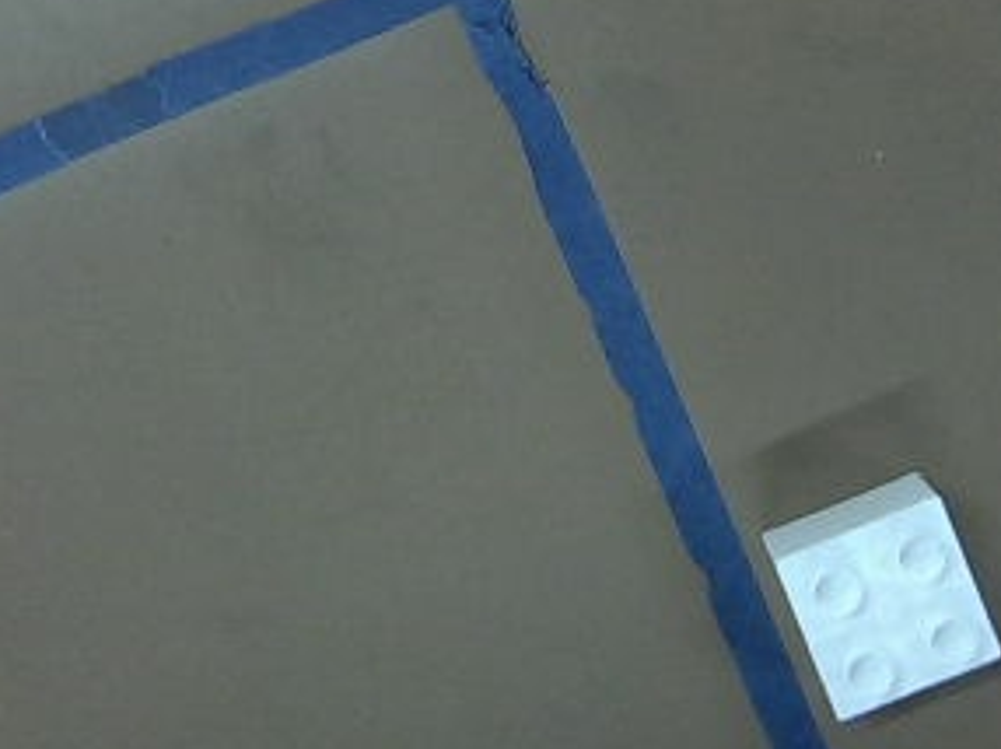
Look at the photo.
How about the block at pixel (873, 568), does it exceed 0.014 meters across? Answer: Yes.
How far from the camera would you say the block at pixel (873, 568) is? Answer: 11.4 inches.
